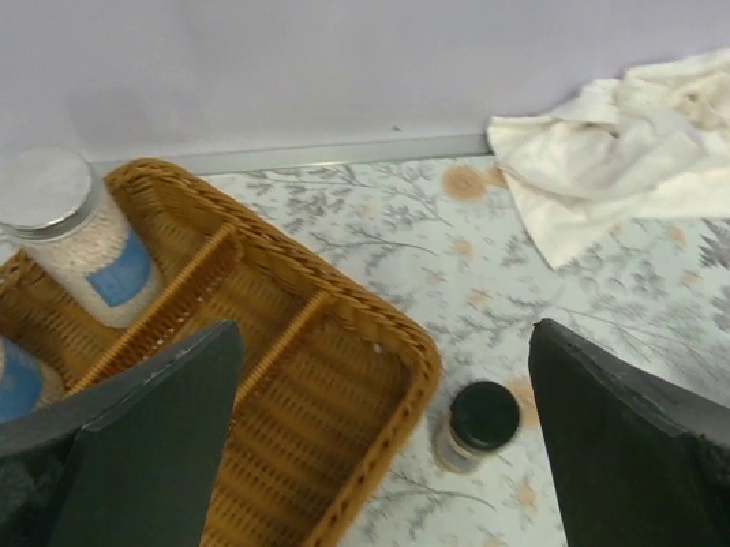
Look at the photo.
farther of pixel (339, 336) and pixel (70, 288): pixel (339, 336)
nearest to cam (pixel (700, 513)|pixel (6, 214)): pixel (700, 513)
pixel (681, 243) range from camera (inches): 20
